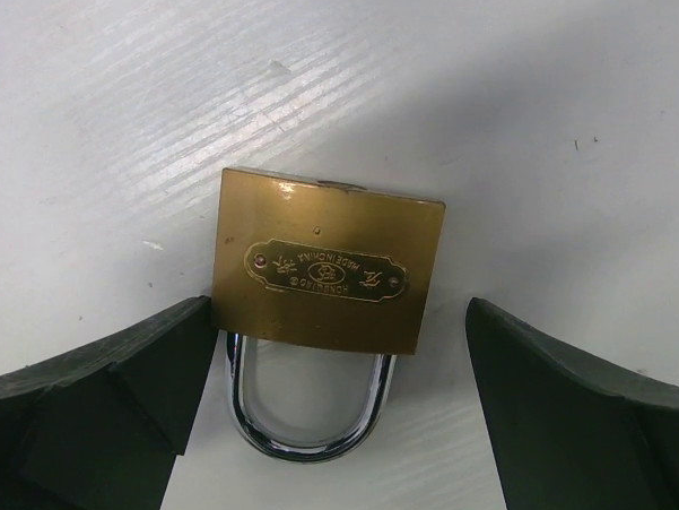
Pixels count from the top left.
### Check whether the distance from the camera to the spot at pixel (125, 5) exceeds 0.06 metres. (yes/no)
yes

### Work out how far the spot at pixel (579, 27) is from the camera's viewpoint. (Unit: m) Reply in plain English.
From the viewpoint of this photo, the spot at pixel (579, 27) is 0.129 metres away.

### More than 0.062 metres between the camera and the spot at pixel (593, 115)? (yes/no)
yes

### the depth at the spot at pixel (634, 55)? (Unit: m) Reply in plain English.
The spot at pixel (634, 55) sits 0.130 metres from the camera.

